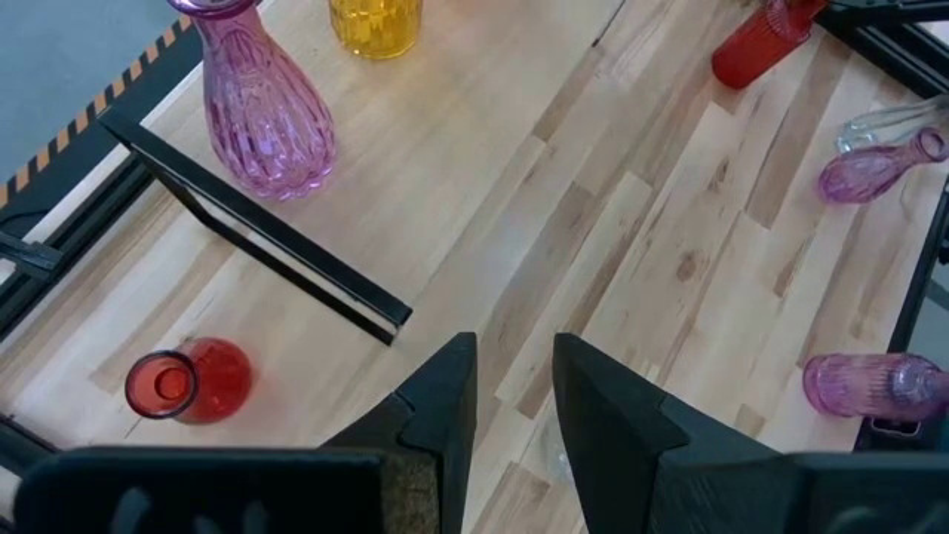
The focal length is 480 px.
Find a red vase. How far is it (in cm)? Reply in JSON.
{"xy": [186, 383], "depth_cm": 31.5}
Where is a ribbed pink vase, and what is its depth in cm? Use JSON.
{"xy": [264, 109], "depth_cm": 23.5}
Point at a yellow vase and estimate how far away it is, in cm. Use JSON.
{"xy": [377, 24], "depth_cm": 30.2}
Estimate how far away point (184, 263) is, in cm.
41.6
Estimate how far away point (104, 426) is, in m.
0.38
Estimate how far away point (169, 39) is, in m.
1.27
